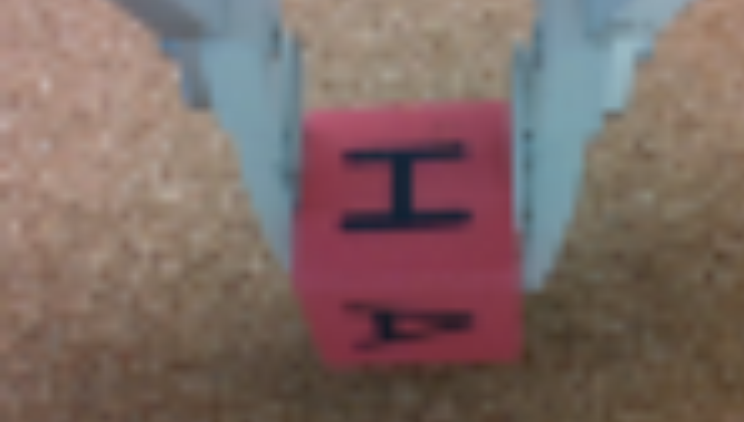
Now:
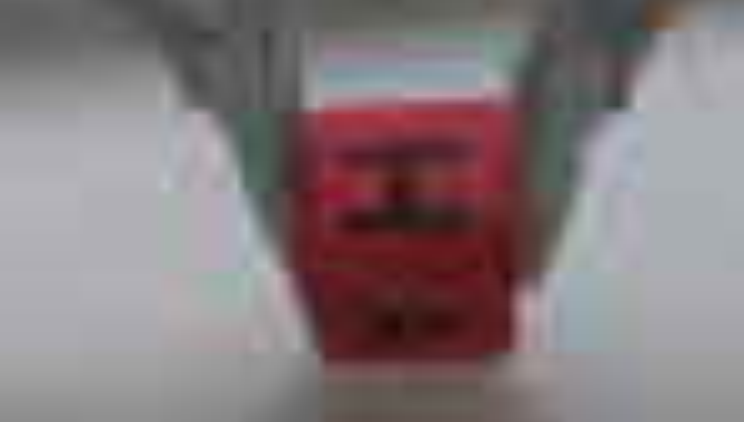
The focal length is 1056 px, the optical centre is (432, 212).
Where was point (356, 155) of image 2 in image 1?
moved
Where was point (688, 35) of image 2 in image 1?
out of view
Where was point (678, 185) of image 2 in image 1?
out of view
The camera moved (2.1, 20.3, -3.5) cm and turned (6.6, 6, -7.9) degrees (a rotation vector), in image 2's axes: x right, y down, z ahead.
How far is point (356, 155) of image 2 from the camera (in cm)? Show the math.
In image 1: it moved, so can't triangulate
Depth by eye ≈ 18.7 cm
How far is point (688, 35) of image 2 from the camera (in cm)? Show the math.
In image 1: out of view, so can't triangulate
Depth by eye ≈ 29.4 cm
